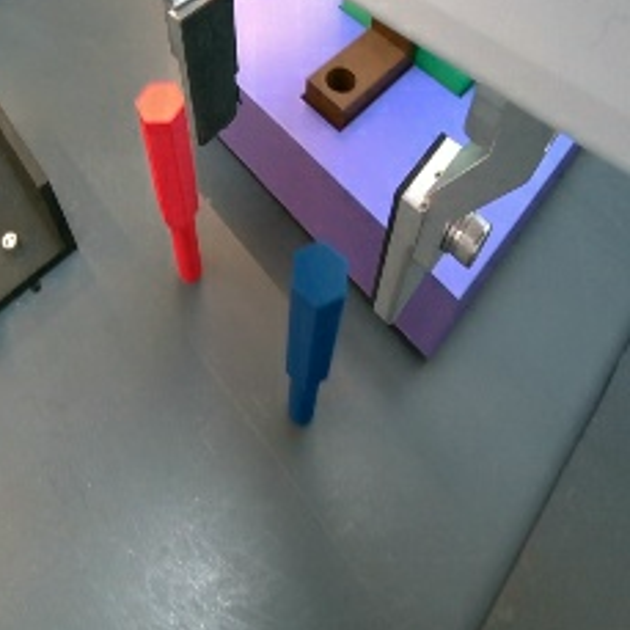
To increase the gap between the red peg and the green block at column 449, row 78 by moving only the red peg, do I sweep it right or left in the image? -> left
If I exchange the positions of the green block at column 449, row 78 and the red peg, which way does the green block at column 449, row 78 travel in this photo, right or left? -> left
